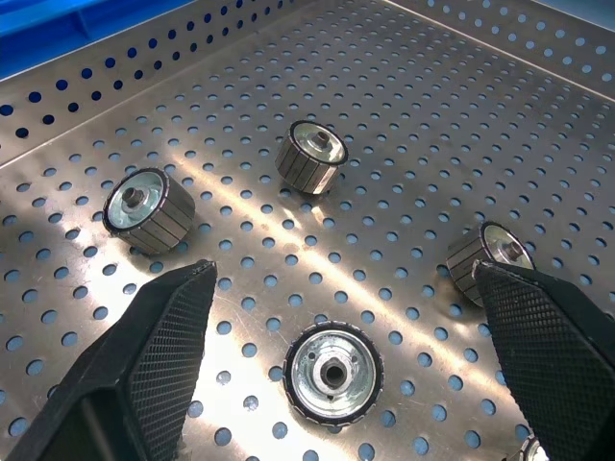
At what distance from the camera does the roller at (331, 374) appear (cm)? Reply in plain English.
About 14.5 centimetres.
